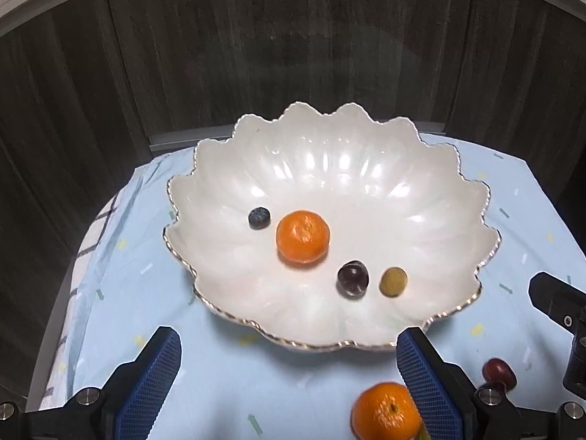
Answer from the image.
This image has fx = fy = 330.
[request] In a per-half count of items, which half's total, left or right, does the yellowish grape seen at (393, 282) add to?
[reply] right
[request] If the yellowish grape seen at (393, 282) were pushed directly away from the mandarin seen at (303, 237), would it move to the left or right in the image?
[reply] right
